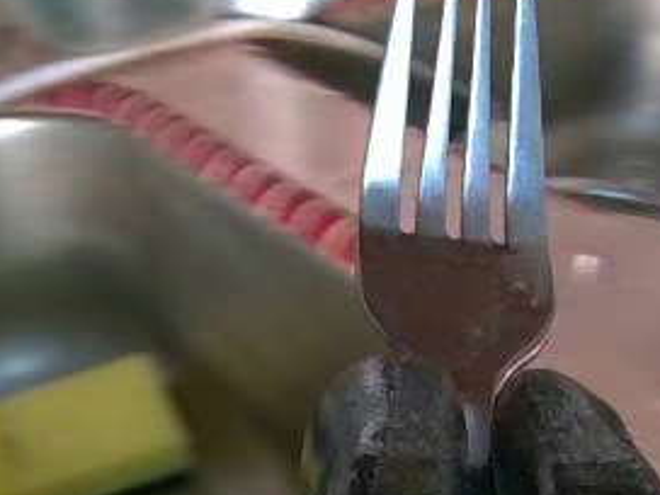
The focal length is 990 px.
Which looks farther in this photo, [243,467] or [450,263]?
[243,467]

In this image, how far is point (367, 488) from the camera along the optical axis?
0.072 metres

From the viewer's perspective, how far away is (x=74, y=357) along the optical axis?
1.706 ft

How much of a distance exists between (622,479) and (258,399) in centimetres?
37.8

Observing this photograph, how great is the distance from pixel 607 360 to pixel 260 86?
258 millimetres

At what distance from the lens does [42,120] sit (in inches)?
19.17

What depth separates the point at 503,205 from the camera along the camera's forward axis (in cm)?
12.7

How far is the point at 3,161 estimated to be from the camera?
19.17 inches

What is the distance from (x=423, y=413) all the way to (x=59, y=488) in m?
0.393

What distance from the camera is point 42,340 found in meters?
0.520

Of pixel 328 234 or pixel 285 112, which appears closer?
pixel 328 234

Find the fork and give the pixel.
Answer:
(457, 289)

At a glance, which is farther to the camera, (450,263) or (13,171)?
(13,171)

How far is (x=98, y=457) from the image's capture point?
1.479 ft

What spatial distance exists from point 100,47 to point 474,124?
1.267 ft

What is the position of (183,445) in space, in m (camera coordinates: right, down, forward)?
(-0.069, 0.093, 0.459)

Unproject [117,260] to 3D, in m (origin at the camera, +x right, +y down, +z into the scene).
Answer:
(-0.107, 0.007, 0.504)

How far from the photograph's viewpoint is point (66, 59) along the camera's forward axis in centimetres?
48.7
